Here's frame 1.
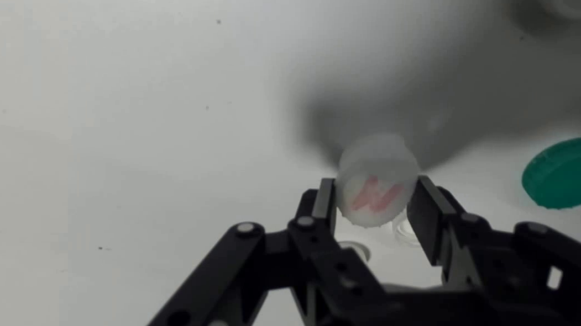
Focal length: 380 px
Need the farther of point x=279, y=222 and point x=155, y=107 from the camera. point x=279, y=222
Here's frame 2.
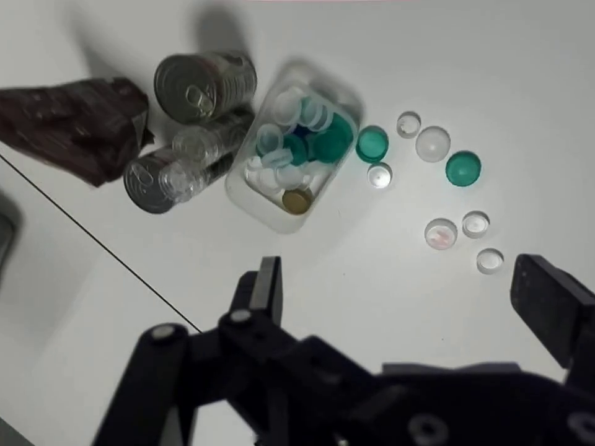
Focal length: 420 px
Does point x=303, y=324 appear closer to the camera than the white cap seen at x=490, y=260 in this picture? No.
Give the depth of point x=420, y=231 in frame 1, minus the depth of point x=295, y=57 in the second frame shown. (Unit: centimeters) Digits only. -35.2
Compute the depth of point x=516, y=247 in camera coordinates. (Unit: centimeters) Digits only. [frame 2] 51.6
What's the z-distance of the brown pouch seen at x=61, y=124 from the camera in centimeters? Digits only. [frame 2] 51.4
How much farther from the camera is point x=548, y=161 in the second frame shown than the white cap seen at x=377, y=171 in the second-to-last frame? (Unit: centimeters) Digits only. 31.0
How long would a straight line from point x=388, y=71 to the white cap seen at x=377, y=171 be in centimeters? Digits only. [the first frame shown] 4.1
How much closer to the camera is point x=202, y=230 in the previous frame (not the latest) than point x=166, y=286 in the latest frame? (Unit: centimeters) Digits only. 53.4
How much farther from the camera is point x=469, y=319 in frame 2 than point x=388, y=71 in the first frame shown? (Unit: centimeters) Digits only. 42.8
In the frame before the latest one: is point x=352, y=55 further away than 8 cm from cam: Yes.
